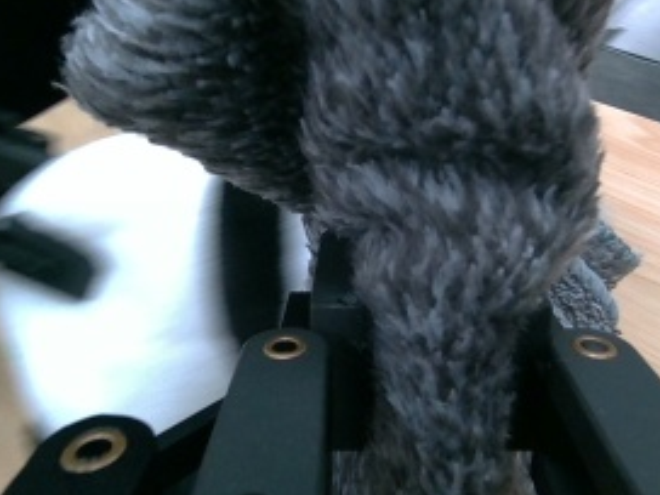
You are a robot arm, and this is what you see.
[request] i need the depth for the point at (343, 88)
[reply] 7 centimeters or so.
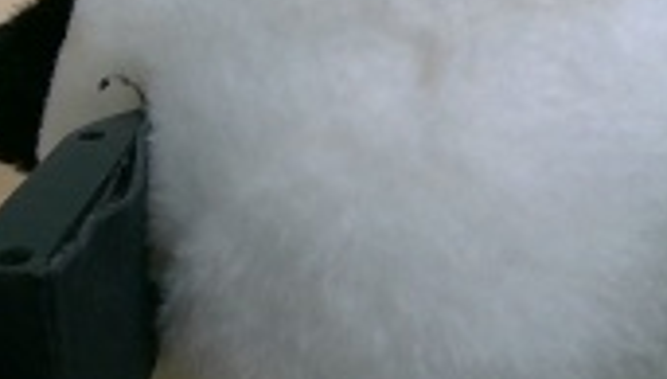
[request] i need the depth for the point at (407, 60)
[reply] 11 centimeters or so.
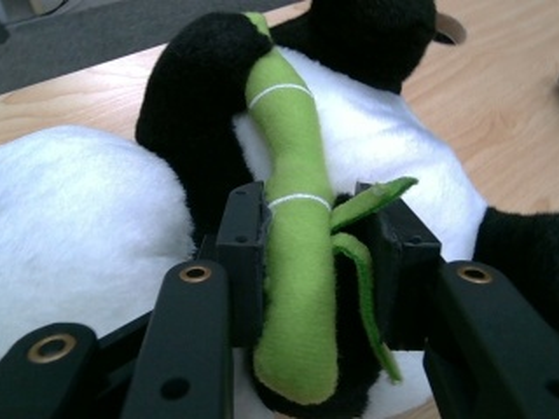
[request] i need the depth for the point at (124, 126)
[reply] 23 centimeters or so.
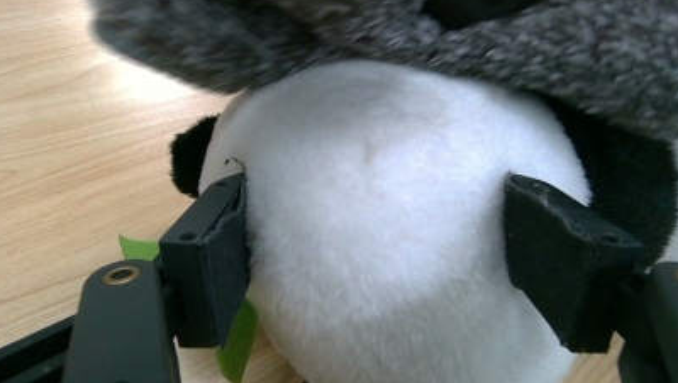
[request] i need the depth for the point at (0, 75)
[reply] 20 centimeters or so.
